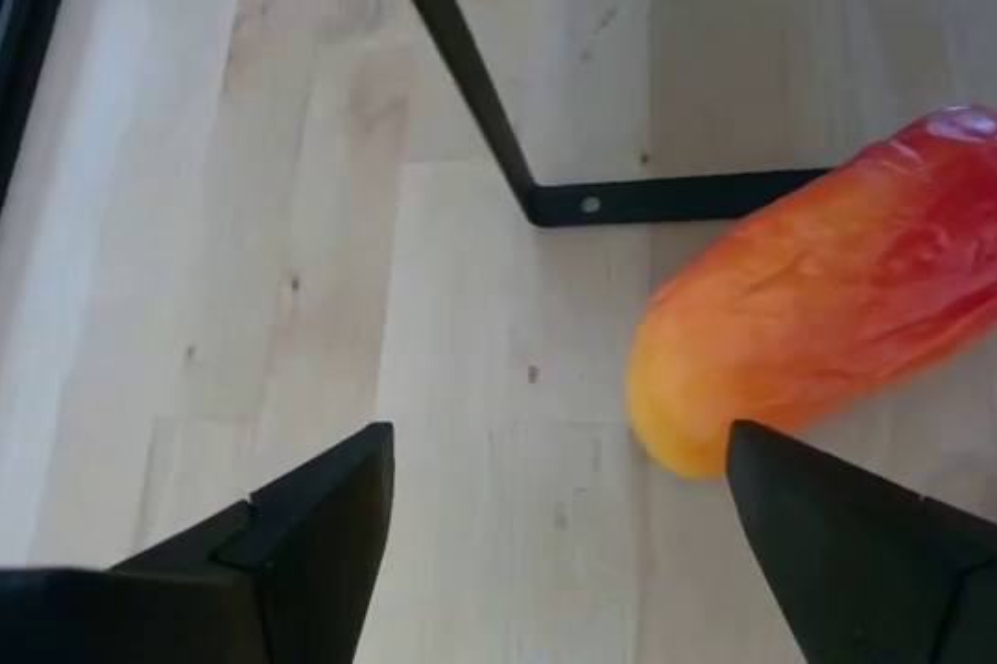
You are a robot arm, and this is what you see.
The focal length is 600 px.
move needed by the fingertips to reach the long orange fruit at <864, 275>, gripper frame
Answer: Right: 7.5 centimetres, up: 2.1 centimetres, forward: 4.0 centimetres
